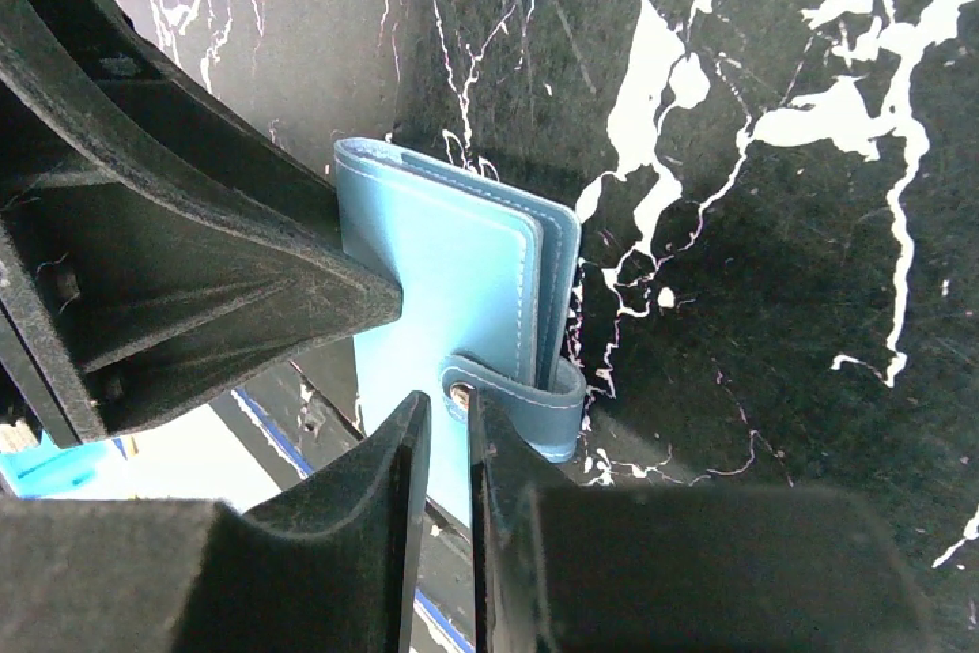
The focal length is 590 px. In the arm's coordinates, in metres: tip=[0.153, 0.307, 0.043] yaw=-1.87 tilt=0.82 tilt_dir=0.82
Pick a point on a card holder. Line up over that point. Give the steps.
Card holder: at (465, 238)
Spot straight below the gripper: (519, 355)
Offset right in the image ≈ -0.003 m
Offset up in the image ≈ 0.039 m
Image right, in the arm's axes = (cos(yaw), sin(yaw)) = (cos(-1.87), sin(-1.87)) = (-0.295, -0.956)
Image up, in the arm's axes = (-sin(yaw), cos(yaw)) = (0.956, -0.295)
Move = offset right × image right + offset up × image up = -0.003 × (-0.295, -0.956) + 0.039 × (0.956, -0.295) = (0.038, -0.009) m
Target = tip + move = (0.153, 0.307) + (0.038, -0.009) = (0.191, 0.298) m
Distance to move = √(0.038² + (-0.009)²) = 0.039 m
Lined up already (within 0.02 m)? 0.039 ≥ 0.02, so no
